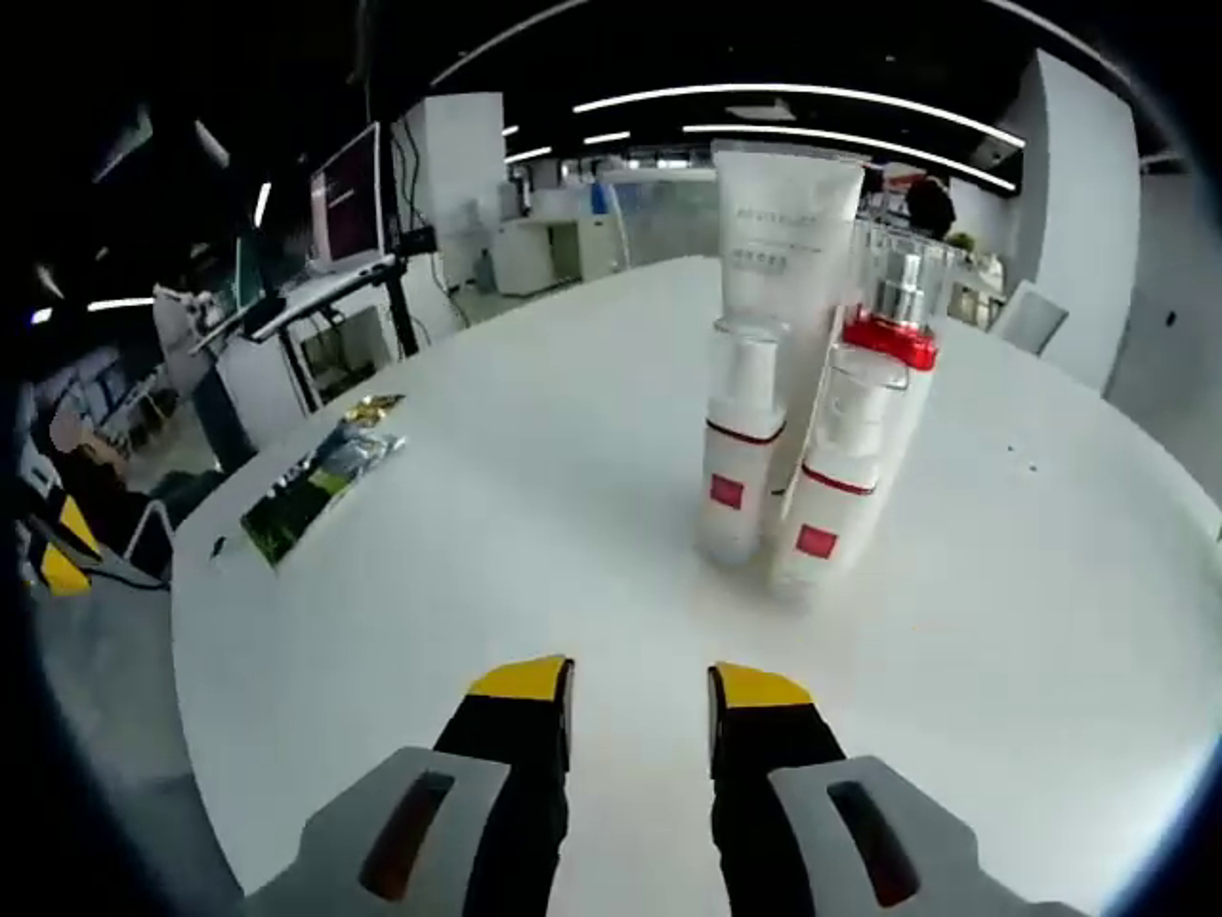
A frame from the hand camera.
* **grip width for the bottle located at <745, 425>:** 2.8 cm
